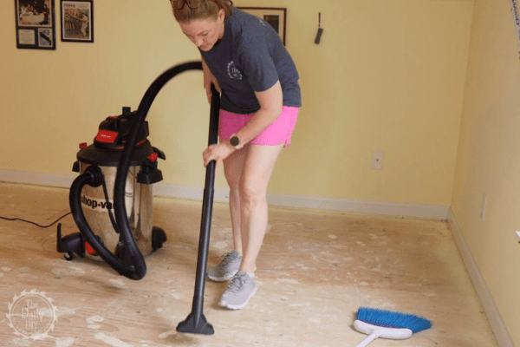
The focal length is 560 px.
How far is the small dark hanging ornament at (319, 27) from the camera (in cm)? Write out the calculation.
Edges: (321, 12), (316, 44)
True size: about 17.4 cm
Size in the image = sqrt((321 - 316)^2 + (44 - 12)^2) = 32 px
Distance = focal length * true size / size in the image = 560 * 17.4 / 32 = 304.5 cm
